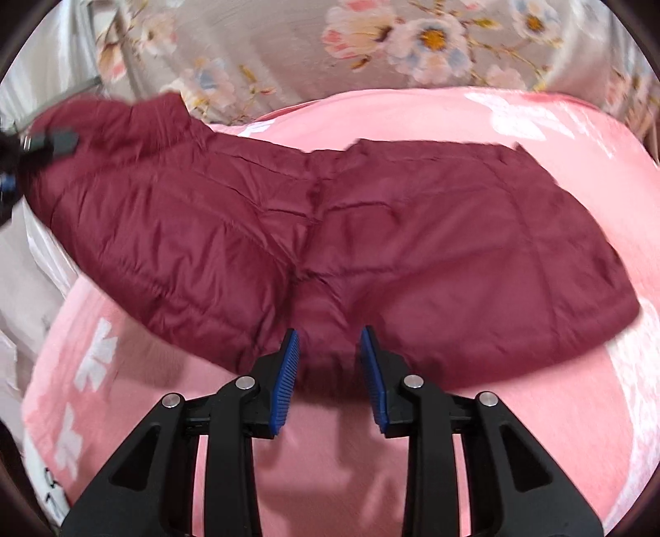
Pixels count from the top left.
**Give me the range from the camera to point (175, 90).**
51.0cm, roughly.

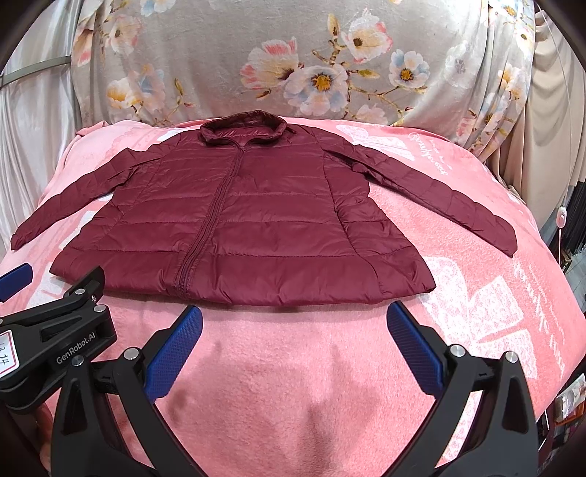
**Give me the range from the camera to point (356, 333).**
20.1cm, roughly.

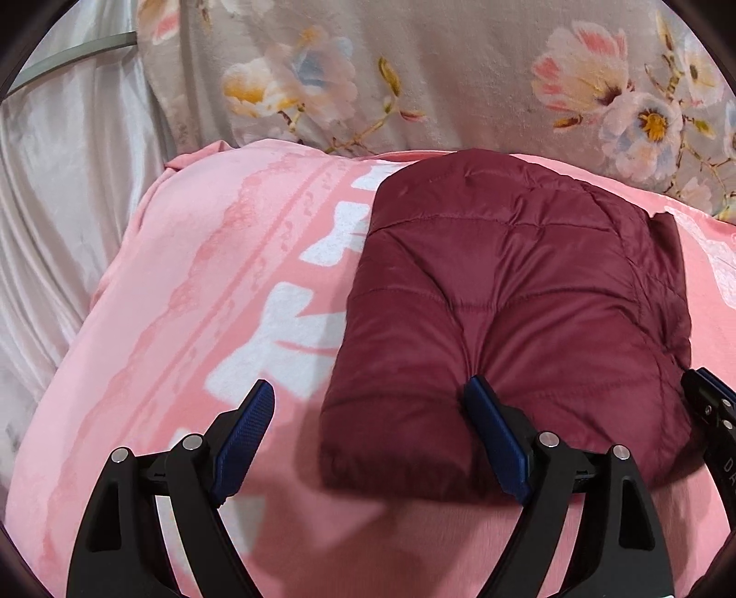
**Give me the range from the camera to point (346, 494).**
12.8cm, roughly.

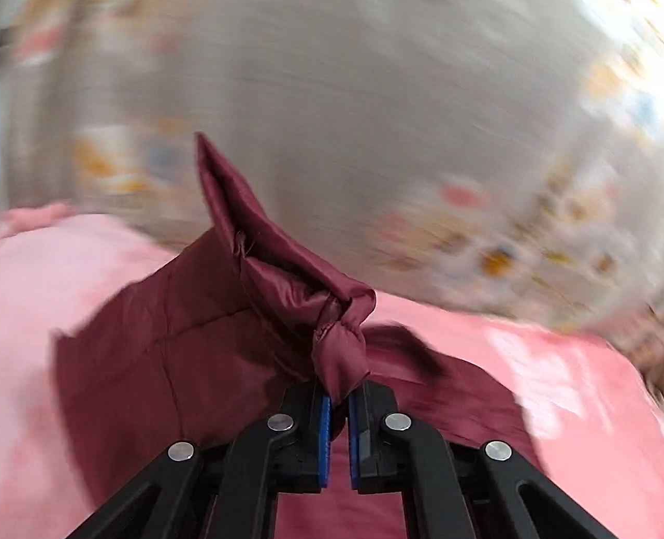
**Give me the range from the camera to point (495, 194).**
43.2cm, roughly.

